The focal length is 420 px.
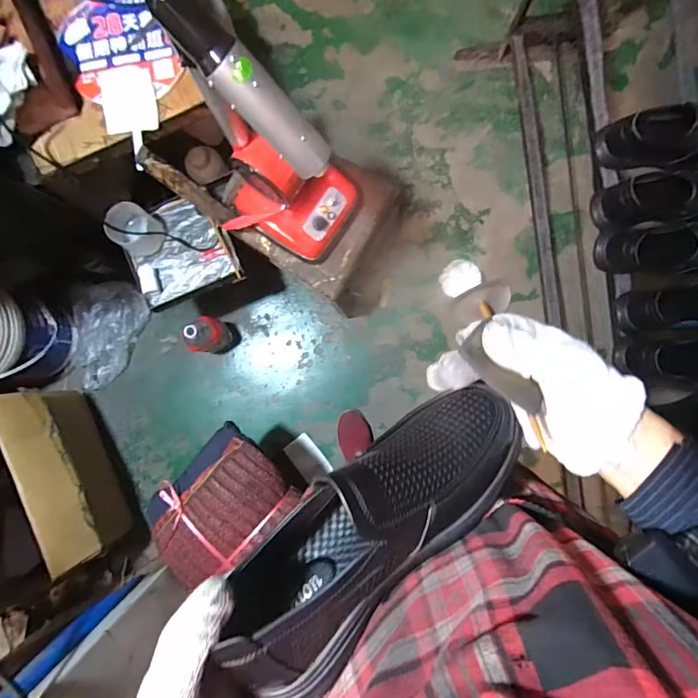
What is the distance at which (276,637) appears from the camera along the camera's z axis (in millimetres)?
239

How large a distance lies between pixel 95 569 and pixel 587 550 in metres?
1.506

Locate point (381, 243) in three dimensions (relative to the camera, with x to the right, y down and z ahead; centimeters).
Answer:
(10.1, -31.9, 129.3)

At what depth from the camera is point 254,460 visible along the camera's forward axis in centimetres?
90.6

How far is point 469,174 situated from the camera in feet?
4.468

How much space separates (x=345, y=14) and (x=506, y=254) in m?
0.944

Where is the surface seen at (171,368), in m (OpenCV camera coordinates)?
(-0.548, 0.061, 1.327)

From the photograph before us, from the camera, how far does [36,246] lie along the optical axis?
3.734ft

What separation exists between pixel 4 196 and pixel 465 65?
136.6 centimetres

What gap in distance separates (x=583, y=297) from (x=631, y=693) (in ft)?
4.351

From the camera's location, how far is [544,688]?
6.97 inches

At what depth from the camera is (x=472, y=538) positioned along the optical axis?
11.45 inches

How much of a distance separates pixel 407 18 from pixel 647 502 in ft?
5.335

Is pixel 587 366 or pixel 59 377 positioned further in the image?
pixel 59 377

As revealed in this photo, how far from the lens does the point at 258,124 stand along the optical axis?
557 millimetres

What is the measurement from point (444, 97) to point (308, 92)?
1.449 feet

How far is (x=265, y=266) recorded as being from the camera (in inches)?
50.20

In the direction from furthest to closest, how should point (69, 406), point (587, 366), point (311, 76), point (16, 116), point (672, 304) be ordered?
1. point (311, 76)
2. point (69, 406)
3. point (672, 304)
4. point (16, 116)
5. point (587, 366)

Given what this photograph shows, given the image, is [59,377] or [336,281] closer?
[336,281]

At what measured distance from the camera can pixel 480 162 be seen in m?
1.398

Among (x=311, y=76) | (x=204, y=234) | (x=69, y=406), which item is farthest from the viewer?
(x=311, y=76)

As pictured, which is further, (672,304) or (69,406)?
(69,406)

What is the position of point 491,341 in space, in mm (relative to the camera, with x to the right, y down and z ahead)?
(97, -5, 284)
